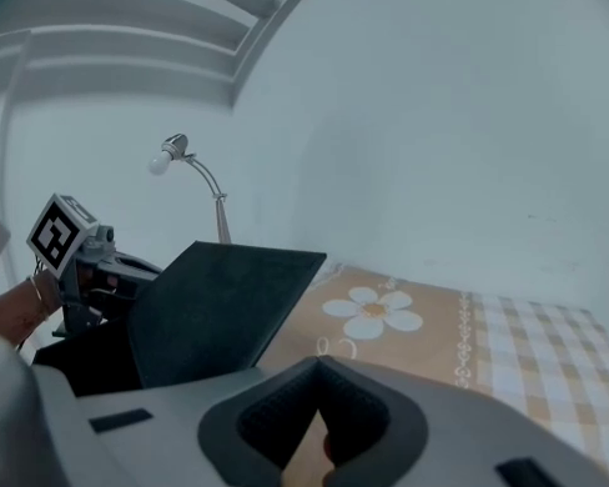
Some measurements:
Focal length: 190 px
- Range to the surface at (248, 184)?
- It's 783 millimeters away.
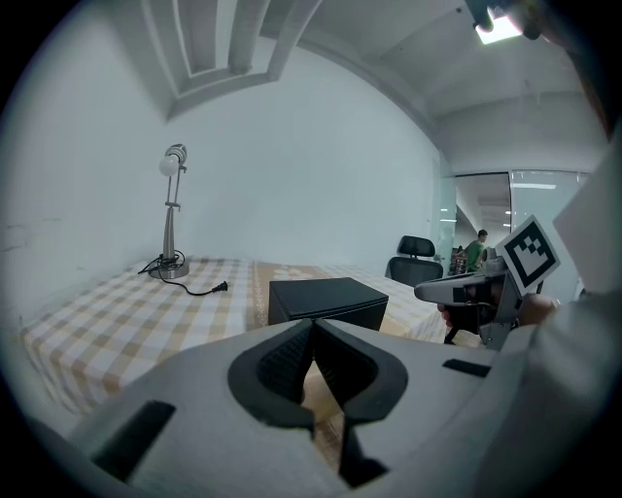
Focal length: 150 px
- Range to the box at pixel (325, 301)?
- It's 220 millimeters away.
